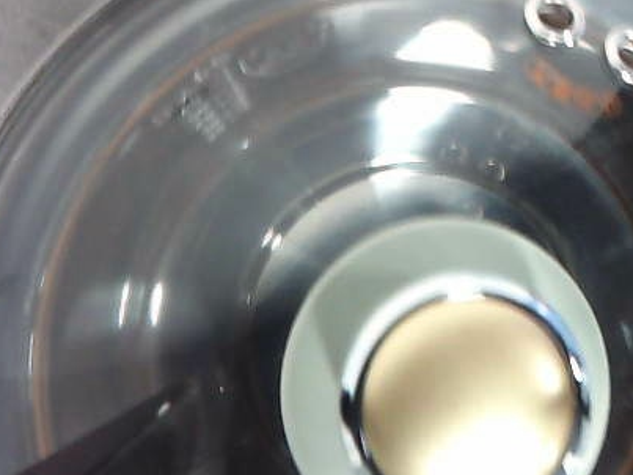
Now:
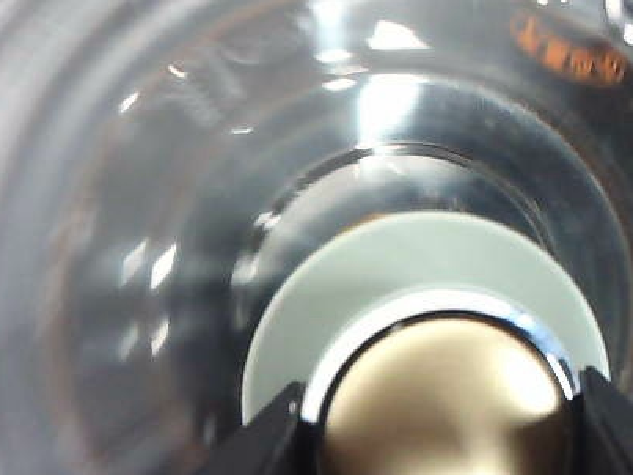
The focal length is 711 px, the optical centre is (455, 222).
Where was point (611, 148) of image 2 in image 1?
out of view
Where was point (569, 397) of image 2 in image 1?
moved
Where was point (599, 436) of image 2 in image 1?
on the gripper
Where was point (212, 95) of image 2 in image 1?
[210, 106]
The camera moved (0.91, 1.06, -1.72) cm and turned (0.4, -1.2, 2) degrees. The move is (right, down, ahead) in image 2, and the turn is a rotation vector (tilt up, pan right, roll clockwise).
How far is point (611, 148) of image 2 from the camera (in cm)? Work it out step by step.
In image 1: out of view, so can't triangulate
Estimated depth ≈ 26.2 cm
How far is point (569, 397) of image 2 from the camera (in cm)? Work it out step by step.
In image 1: it moved, so can't triangulate
Estimated depth ≈ 11.1 cm
